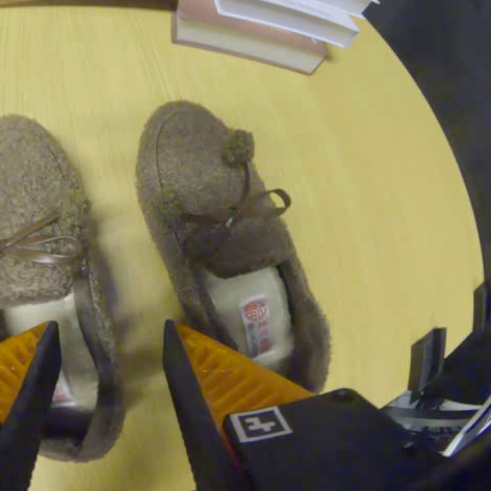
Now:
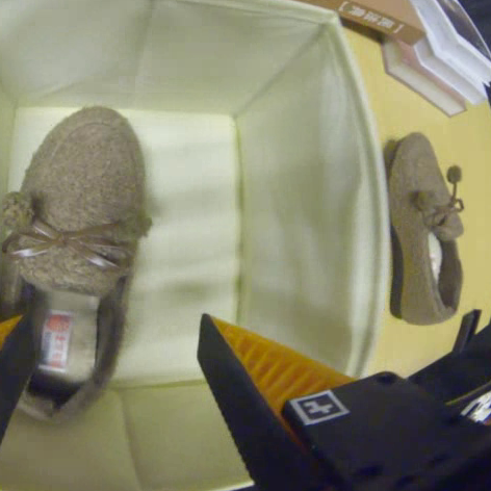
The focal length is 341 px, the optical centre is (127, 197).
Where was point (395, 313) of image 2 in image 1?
hidden
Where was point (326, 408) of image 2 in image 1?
on the gripper
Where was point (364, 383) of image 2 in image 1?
on the gripper
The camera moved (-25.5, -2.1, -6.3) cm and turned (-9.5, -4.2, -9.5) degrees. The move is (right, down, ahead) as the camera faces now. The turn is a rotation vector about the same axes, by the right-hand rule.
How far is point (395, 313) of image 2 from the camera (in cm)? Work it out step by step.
Match in image 1: hidden, so can't triangulate
Depth by eye ≈ 27.8 cm
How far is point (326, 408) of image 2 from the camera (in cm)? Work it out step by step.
Match in image 1: it moves with the camera, so can't triangulate
Depth by eye ≈ 6.0 cm
